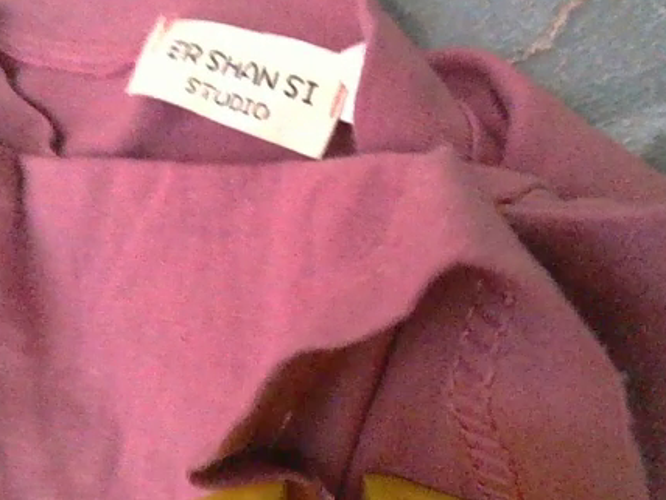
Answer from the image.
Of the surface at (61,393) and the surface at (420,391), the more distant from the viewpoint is the surface at (61,393).
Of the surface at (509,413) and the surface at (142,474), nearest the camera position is the surface at (509,413).
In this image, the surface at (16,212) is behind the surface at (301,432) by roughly 1.5 inches.
